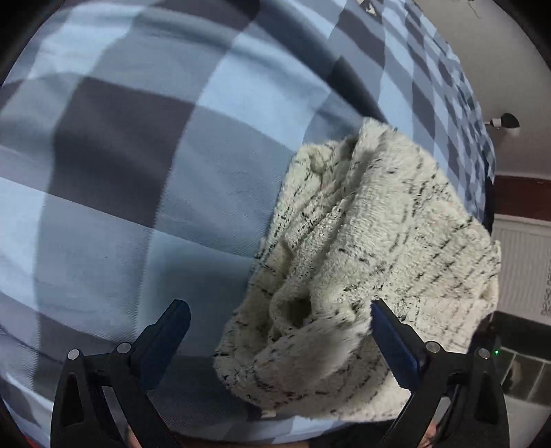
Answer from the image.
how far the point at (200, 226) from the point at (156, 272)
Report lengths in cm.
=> 3.5
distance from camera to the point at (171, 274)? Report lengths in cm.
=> 10.3
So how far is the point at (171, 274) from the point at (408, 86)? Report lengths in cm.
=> 35.1
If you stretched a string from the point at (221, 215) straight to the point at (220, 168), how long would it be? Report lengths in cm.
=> 2.6
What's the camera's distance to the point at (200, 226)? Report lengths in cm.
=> 10.8
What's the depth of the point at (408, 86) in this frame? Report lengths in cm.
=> 20.1
